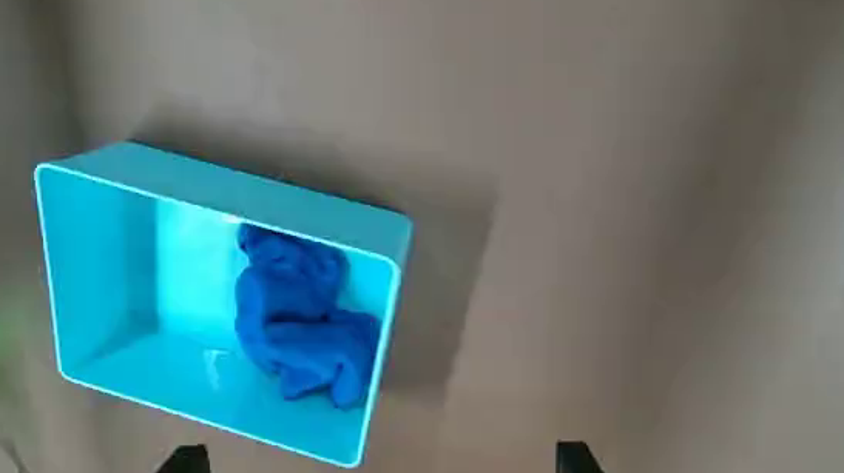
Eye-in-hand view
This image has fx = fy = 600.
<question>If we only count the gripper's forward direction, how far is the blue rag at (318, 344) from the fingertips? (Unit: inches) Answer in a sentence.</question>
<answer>In the gripper's forward direction, the gap from the tips to the blue rag at (318, 344) measures 15.9 in.</answer>
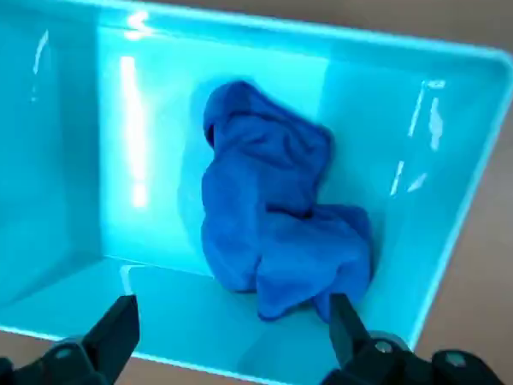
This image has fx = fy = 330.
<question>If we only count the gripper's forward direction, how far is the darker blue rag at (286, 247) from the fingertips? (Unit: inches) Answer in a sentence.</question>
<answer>In the gripper's forward direction, the gap from the tips to the darker blue rag at (286, 247) measures 3.3 in.</answer>
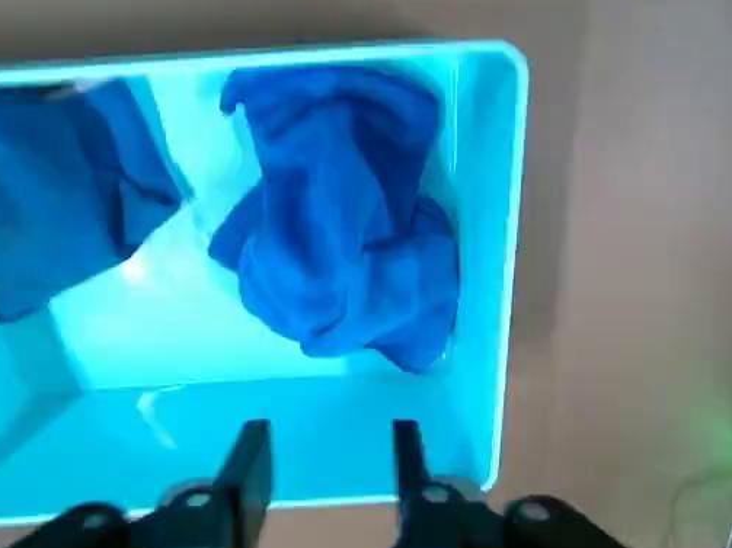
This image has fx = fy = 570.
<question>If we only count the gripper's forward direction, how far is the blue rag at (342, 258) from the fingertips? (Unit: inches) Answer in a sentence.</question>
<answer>In the gripper's forward direction, the gap from the tips to the blue rag at (342, 258) measures 5.4 in.</answer>
